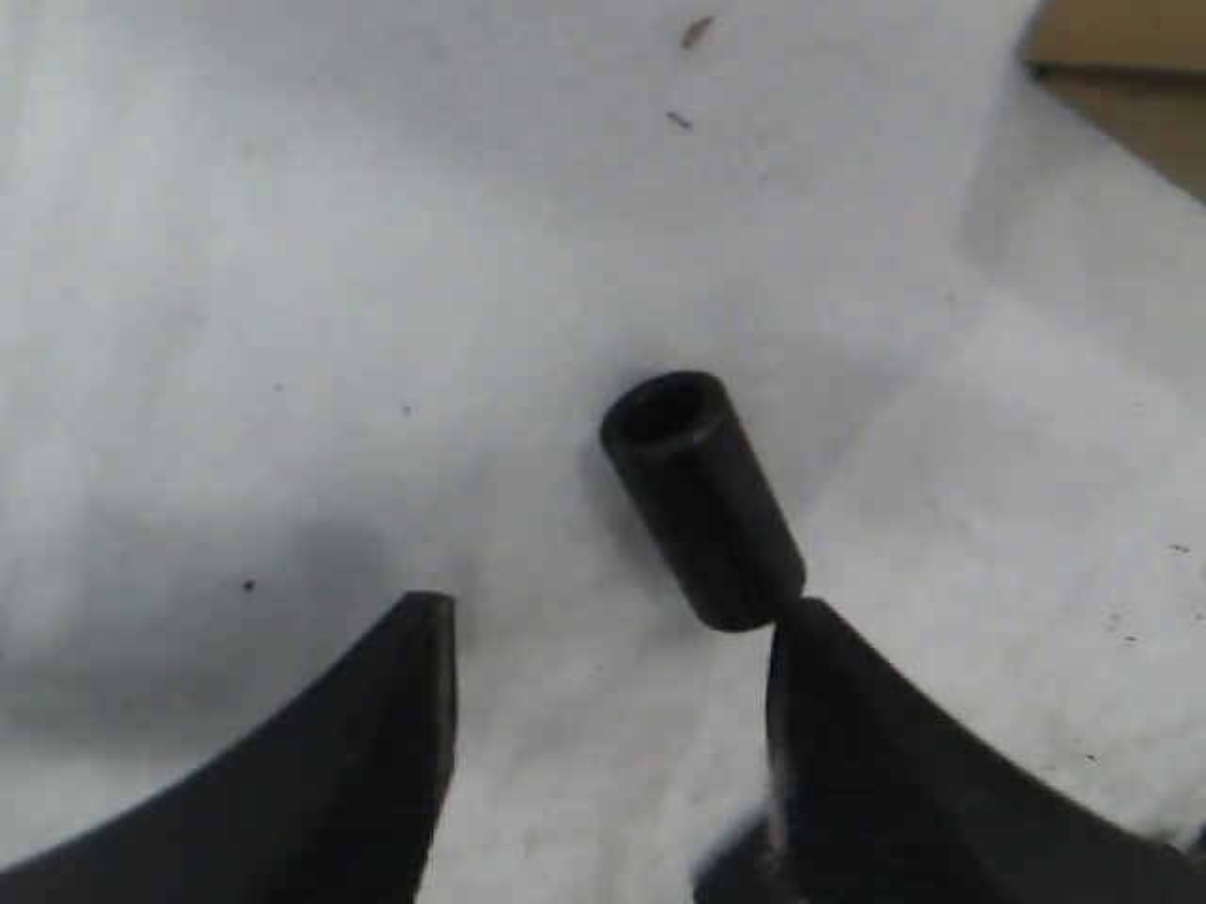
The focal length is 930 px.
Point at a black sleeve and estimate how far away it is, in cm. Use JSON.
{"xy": [701, 500], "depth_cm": 11.8}
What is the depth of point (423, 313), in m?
0.11
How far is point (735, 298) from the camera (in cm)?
12.8
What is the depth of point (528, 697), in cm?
14.1
